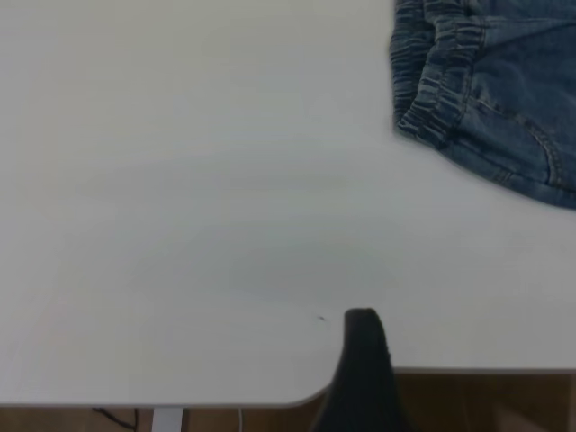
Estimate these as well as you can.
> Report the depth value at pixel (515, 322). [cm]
Somewhere near 39.0 cm.
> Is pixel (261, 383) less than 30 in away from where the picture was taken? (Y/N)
Y
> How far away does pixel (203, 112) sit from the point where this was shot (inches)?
18.8 in, roughly.
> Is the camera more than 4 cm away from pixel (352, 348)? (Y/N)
Y
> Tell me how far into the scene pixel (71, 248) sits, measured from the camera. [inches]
That's 16.4 in.
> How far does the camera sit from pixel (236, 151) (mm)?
Depth: 459 mm.
